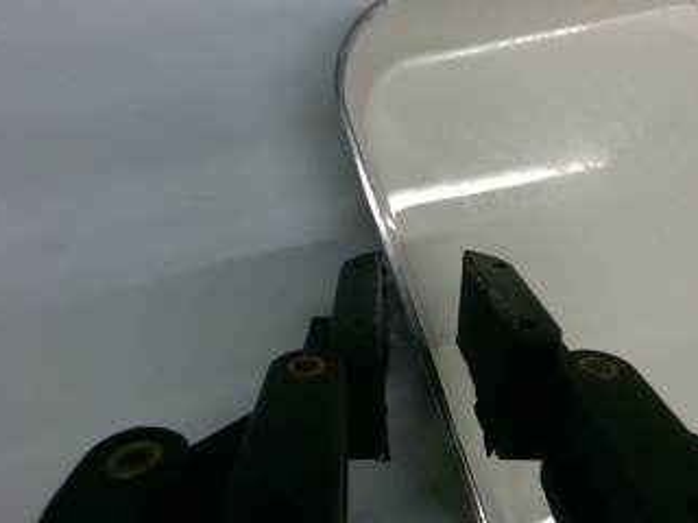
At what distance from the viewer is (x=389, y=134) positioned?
0.428 ft

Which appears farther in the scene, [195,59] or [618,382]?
[195,59]

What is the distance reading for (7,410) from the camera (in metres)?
0.110

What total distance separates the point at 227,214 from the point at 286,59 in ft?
0.158

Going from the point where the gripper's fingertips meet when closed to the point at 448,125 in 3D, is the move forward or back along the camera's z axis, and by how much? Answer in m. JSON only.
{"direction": "forward", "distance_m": 0.021}

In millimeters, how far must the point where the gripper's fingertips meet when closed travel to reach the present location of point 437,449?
38

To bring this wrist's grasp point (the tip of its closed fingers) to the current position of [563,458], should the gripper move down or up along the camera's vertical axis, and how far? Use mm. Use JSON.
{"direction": "down", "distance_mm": 21}

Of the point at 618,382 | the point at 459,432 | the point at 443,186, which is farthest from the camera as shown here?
the point at 443,186

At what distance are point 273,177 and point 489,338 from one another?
7.4 centimetres

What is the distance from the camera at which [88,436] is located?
0.111 m

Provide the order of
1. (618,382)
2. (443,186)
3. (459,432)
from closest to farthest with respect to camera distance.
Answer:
(618,382) → (459,432) → (443,186)

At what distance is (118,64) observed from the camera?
0.130 metres

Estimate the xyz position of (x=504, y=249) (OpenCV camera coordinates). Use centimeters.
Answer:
(4.1, -0.3, 12.3)

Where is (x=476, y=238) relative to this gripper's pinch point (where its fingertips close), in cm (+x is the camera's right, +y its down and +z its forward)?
(1.7, -1.4, 1.2)

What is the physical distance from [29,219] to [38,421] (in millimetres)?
48

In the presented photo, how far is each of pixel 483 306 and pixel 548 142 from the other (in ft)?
0.254

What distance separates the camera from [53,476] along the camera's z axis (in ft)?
0.356

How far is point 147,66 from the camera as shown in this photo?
131mm

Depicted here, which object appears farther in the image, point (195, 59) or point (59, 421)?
point (195, 59)

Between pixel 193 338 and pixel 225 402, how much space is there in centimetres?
1.7

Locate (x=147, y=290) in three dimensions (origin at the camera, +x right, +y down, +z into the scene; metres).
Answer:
(-0.049, 0.007, 0.118)

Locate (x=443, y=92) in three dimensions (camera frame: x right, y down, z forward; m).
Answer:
(0.028, -0.049, 0.136)

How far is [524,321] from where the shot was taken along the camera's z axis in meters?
0.072

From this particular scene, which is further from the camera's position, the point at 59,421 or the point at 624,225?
the point at 624,225

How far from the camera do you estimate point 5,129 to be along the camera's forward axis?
4.89 inches

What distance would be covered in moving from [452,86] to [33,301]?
122 millimetres

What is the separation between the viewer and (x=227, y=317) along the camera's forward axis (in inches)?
4.67
